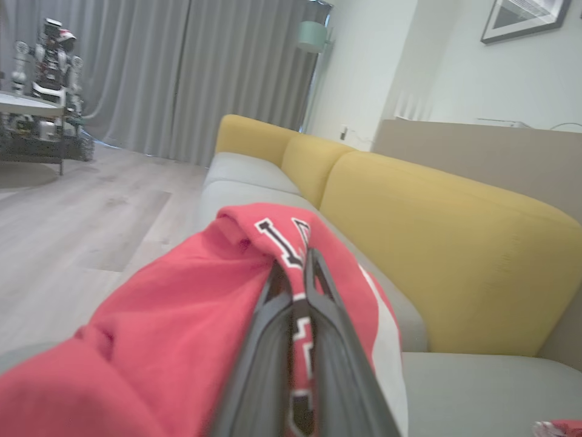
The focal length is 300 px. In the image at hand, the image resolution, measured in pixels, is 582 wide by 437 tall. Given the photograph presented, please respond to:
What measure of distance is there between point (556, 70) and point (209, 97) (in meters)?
3.088

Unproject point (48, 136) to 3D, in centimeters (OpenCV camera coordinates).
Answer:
(-184.9, -62.3, 226.5)

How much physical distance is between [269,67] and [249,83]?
0.935 ft

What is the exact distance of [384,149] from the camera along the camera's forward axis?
1763 millimetres

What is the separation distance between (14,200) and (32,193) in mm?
154

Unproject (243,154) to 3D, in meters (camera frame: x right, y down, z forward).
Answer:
(-0.432, -0.585, 2.760)

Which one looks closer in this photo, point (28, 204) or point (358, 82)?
point (28, 204)

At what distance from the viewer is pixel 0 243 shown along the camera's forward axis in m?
1.115

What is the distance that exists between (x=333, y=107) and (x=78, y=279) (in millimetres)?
2346

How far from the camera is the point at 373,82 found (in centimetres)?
201.7

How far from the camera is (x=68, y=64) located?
87.00 inches

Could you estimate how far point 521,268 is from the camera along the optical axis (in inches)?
24.28

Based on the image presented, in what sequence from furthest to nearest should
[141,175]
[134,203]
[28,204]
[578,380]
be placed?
[141,175], [134,203], [28,204], [578,380]

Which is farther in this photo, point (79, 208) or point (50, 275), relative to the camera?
point (79, 208)

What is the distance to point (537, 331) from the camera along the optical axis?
2.271ft

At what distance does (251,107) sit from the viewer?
349.6 centimetres

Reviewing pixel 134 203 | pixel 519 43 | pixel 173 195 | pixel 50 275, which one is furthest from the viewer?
pixel 173 195

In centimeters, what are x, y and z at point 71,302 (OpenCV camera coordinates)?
(-69.0, 26.5, 91.9)

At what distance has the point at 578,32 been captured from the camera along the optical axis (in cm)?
104.2

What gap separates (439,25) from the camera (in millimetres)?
1711

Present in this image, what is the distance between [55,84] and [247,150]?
1.485 meters

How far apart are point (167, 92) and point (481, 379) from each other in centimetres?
366.2

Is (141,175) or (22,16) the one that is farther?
(22,16)
